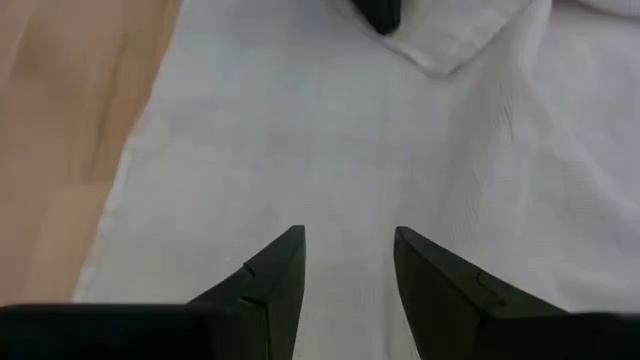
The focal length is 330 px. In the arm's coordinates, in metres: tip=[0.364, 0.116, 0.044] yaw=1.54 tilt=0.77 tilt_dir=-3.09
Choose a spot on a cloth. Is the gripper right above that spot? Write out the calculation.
Cloth: at (301, 130)
Spot straight below the gripper: (351, 262)
Gap right in the picture ≈ -0.026 m
Gap up in the picture ≈ 0.073 m
Picture right, in the arm's axes = (cos(yaw), sin(yaw)) = (cos(1.54), sin(1.54)) = (0.031, 1.000)
Picture up, in the arm's axes = (-sin(yaw), cos(yaw)) = (-1.000, 0.031)
Move = gap right × picture right + gap up × picture up = -0.026 × (0.031, 1.000) + 0.073 × (-1.000, 0.031) = (-0.074, -0.024) m
Target = tip + move = (0.364, 0.116) + (-0.074, -0.024) = (0.290, 0.092) m
Distance to move = √((-0.074)² + (-0.024)²) = 0.078 m
Lined up (within 0.02 m)? 0.078 ≥ 0.02, so no
